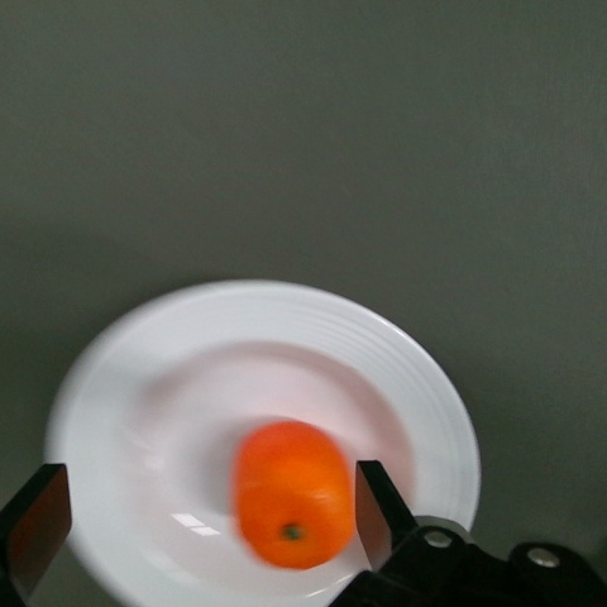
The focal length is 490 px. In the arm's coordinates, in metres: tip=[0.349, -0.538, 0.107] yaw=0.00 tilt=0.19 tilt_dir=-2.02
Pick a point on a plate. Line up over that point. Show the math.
Plate: at (211, 361)
Spot straight below the gripper: (240, 379)
Error right in the picture ≈ -0.014 m
Error up in the picture ≈ 0.012 m
Picture right, in the arm's axes = (cos(yaw), sin(yaw)) = (cos(0.00), sin(0.00)) = (1.000, 0.000)
Picture up, in the arm's axes = (-sin(yaw), cos(yaw)) = (0.000, 1.000)
Move = error right × picture right + error up × picture up = -0.014 × (1.000, 0.000) + 0.012 × (0.000, 1.000) = (-0.014, 0.012) m
Target = tip + move = (0.349, -0.538) + (-0.014, 0.012) = (0.335, -0.526) m
Distance to move = √((-0.014)² + 0.012²) = 0.018 m
Already lined up (within 0.02 m)? 0.018 < 0.02, so yes
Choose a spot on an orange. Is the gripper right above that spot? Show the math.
Orange: at (294, 487)
Spot straight below the gripper: (240, 379)
Error right in the picture ≈ 0.028 m
Error up in the picture ≈ -0.035 m
Picture right, in the arm's axes = (cos(yaw), sin(yaw)) = (cos(0.00), sin(0.00)) = (1.000, 0.000)
Picture up, in the arm's axes = (-sin(yaw), cos(yaw)) = (0.000, 1.000)
Move = error right × picture right + error up × picture up = 0.028 × (1.000, 0.000) + (-0.035) × (0.000, 1.000) = (0.028, -0.035) m
Target = tip + move = (0.349, -0.538) + (0.028, -0.035) = (0.377, -0.573) m
Distance to move = √(0.028² + (-0.035)²) = 0.045 m
Lined up (within 0.02 m)? 0.045 ≥ 0.02, so no
